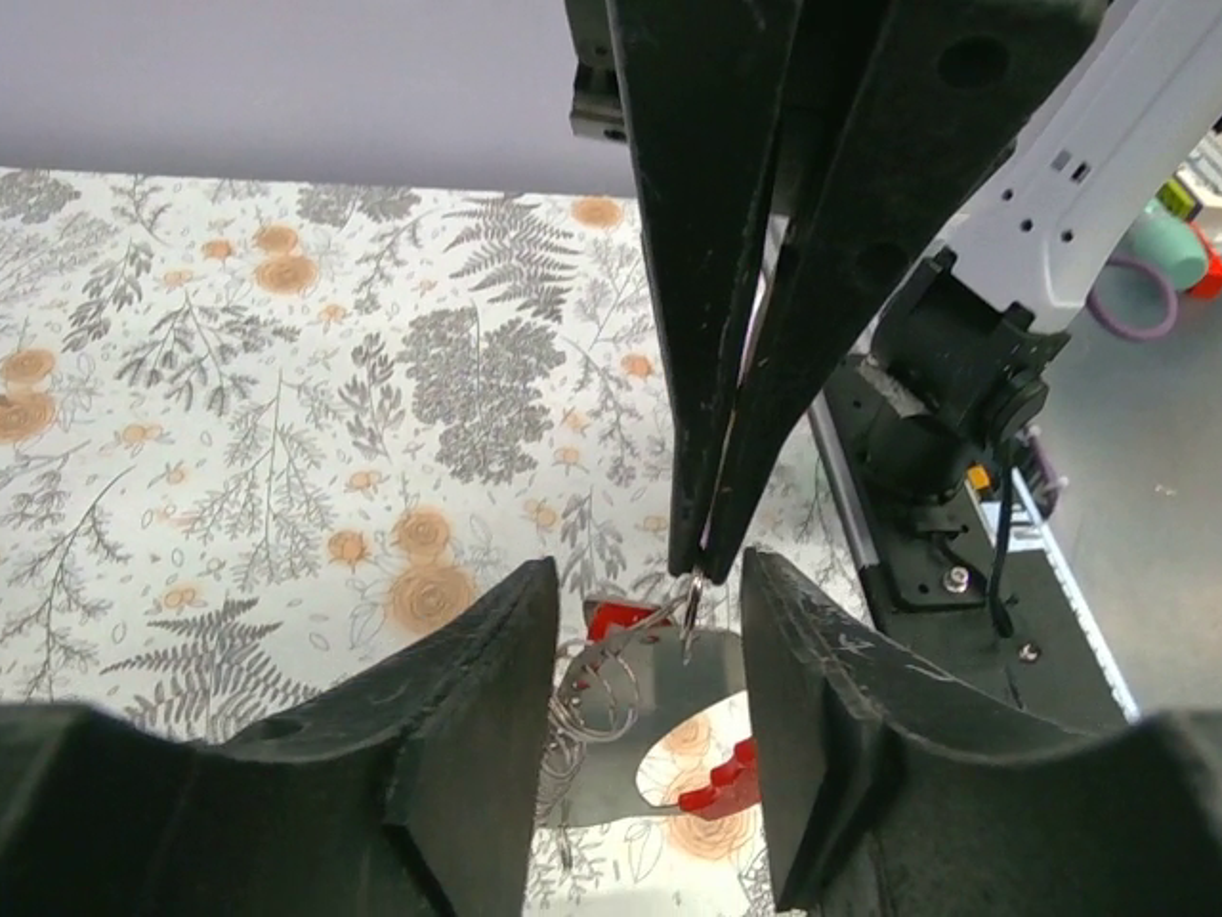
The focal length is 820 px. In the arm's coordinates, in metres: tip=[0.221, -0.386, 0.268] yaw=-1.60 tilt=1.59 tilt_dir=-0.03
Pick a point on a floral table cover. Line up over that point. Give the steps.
Floral table cover: at (241, 405)
Spot straight below the gripper: (580, 914)
Offset right in the image: about -0.217 m
Offset up in the image: about 0.262 m
Image right, in the arm's axes = (cos(yaw), sin(yaw)) = (cos(-1.60), sin(-1.60)) = (-0.029, -1.000)
Image up, in the arm's axes = (-sin(yaw), cos(yaw)) = (1.000, -0.029)
Move = offset right * image right + offset up * image up = -0.217 * (-0.029, -1.000) + 0.262 * (1.000, -0.029) = (0.268, 0.209) m
New position = tip + move = (0.221, -0.386) + (0.268, 0.209) = (0.489, -0.177) m
Length of the move = sqrt(0.268^2 + 0.209^2) = 0.340 m
Lined up before the move (within 0.02 m)? 0.340 >= 0.02, so no
